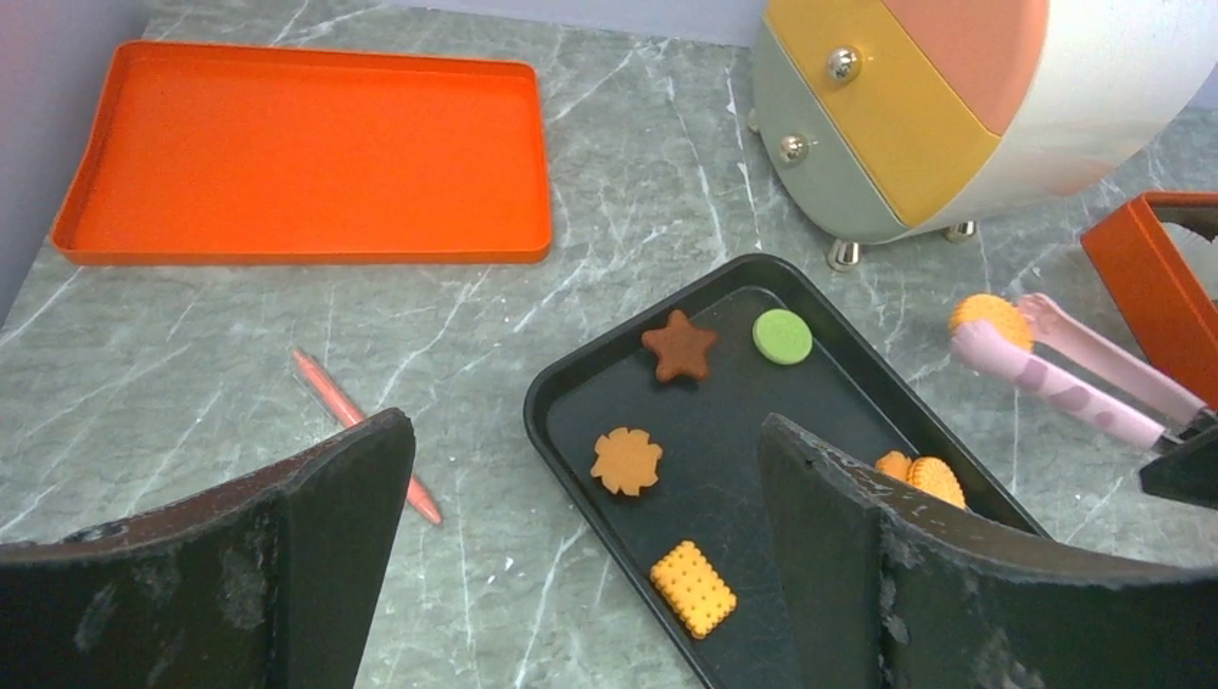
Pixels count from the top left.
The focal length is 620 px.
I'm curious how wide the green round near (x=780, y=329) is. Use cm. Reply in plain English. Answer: I'd estimate 4.5 centimeters.
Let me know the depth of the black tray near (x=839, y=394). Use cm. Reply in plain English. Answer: About 44.9 centimeters from the camera.
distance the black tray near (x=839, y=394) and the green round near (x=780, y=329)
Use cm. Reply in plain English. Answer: About 6.3 centimeters apart.
